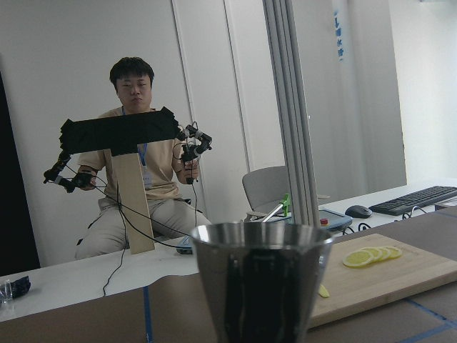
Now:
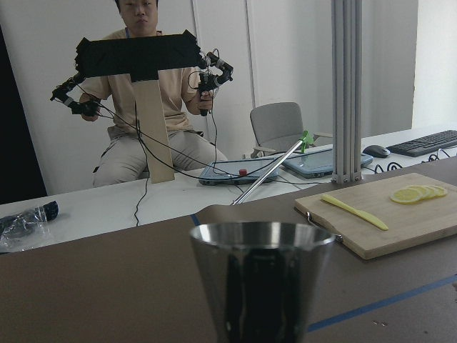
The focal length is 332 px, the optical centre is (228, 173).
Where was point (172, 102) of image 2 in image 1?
[162, 172]
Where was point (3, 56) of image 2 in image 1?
[7, 136]
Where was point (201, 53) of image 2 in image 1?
[179, 126]
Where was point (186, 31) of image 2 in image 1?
[163, 107]
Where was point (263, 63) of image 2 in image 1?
[255, 130]
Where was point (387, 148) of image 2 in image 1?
[369, 208]
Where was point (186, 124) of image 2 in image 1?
[175, 193]
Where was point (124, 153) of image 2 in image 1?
[110, 224]
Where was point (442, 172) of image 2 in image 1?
[406, 231]
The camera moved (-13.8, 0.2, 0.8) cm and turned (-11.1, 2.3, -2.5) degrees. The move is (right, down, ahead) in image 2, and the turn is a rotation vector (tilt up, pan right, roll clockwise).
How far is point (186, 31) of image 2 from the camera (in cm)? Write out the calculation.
Match in image 1: (163, 107)
Lens distortion: small
With the camera's turn undone = (163, 107) rotated by (11.1, -2.3, 2.5) degrees = (149, 32)
Parallax in x = 149 − 186 = -37 px
Pixels from centre = 149 − 228 = -79 px
Depth = (focal length × move right − pixels from centre × move ahead) ÷ parallax = (332 × (-13.8) − (-79) × 0.8) ÷ (-37) = (-4581.6 − (-63.2)) ÷ (-37) = -4518.4 ÷ (-37) = 122.1 cm
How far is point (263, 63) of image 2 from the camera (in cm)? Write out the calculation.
Match in image 1: (255, 130)
Lens distortion: small
With the camera's turn undone = (255, 130) rotated by (11.1, -2.3, 2.5) degrees = (246, 63)
Parallax in x = 246 − 263 = -17 px
Pixels from centre = 246 − 228 = 18 px
Depth = (focal length × move right − pixels from centre × move ahead) ÷ parallax = (332 × (-13.8) − 18 × 0.8) ÷ (-17) = (-4581.6 − 14.4) ÷ (-17) = -4596 ÷ (-17) = 270.4 cm
